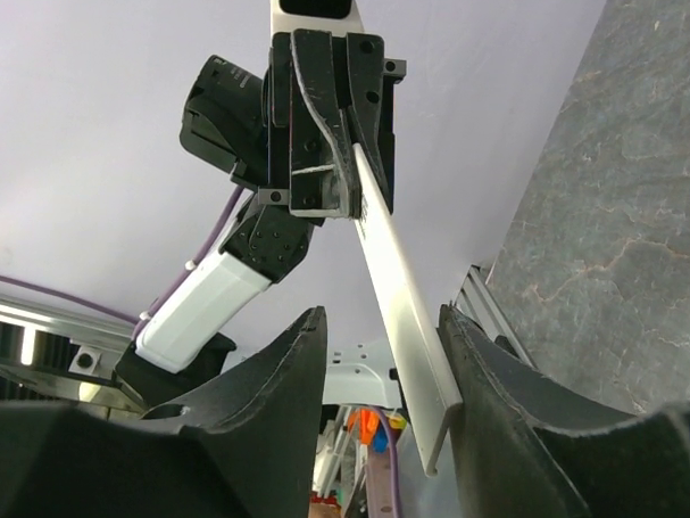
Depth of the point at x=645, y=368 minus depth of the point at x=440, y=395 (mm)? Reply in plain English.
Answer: Around 260mm, I think.
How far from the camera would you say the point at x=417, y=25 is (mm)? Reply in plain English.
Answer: I'd estimate 692mm.
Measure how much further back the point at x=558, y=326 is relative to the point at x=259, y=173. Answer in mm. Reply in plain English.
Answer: The point at x=558, y=326 sits 140mm further back.
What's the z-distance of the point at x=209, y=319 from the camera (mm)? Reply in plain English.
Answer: The camera is 468mm from the point at x=209, y=319.
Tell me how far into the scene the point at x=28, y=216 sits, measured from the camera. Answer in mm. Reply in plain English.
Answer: The camera is 808mm from the point at x=28, y=216.
